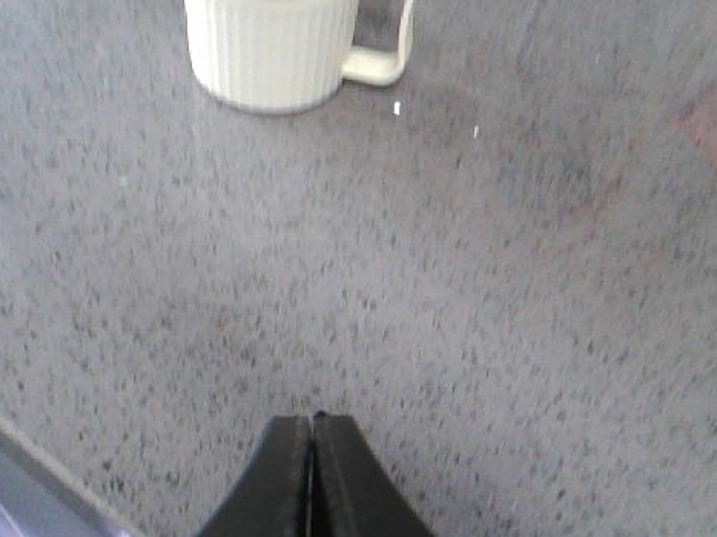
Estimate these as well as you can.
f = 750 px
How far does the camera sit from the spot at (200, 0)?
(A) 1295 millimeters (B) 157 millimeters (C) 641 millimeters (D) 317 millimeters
(D) 317 millimeters
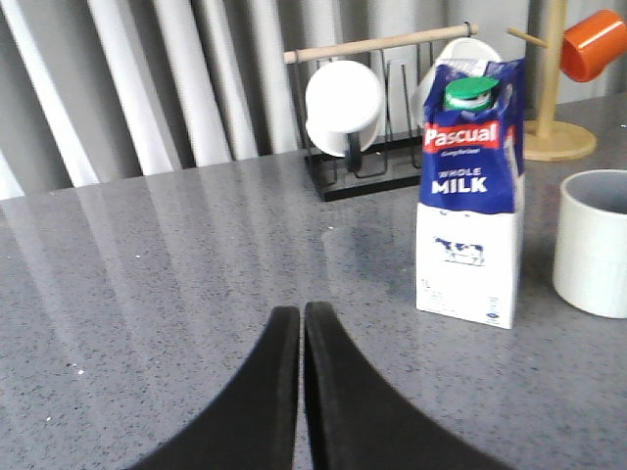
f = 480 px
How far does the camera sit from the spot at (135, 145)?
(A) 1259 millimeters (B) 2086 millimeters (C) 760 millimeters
(C) 760 millimeters
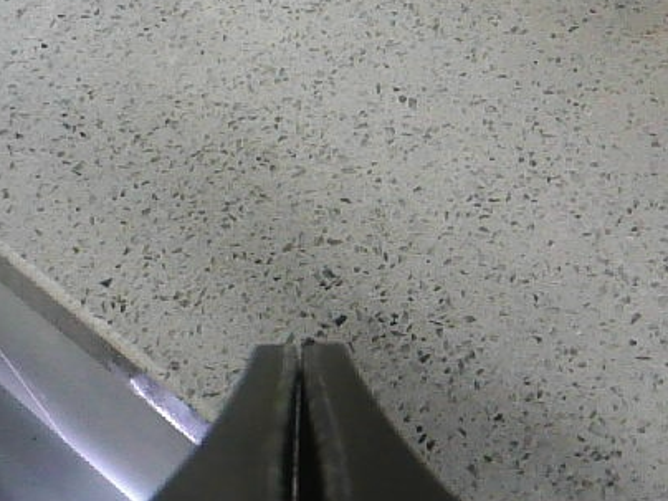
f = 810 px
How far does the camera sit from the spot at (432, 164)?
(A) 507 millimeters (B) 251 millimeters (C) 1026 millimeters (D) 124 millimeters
(B) 251 millimeters
